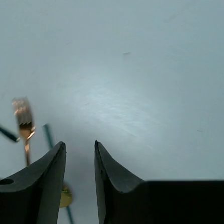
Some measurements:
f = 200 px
<question>What is the fingertip distance to the copper fork @ column 23, row 121? Tell me briefly.</question>
<answer>Roughly 6.7 inches.</answer>
